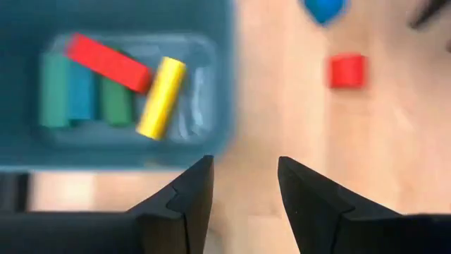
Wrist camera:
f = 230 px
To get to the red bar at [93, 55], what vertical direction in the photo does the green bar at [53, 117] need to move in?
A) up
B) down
A) up

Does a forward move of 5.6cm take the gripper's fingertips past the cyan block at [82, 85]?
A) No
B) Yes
A) No

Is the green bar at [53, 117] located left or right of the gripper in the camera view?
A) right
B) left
B) left

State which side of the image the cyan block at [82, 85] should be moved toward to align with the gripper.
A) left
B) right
B) right

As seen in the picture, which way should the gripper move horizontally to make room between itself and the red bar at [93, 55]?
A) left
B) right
B) right

